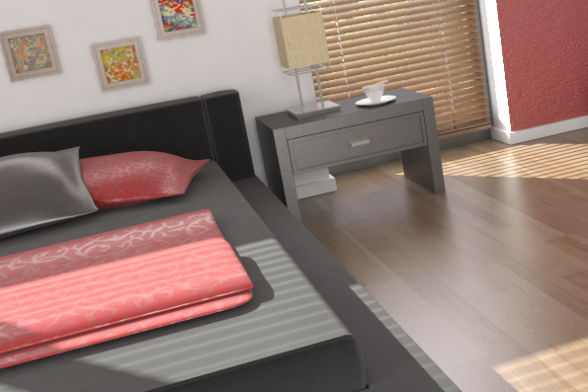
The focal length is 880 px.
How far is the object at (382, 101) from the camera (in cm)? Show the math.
Edge pixels: (355, 104), (395, 98)
Actual size: about 17.8 cm
Size in pixels = sqrt((395 - 355)^2 + (104 - 98)^2) = 40 px
Depth = focal length * actual size / size in pixels = 880 * 17.8 / 40 = 391.6 cm
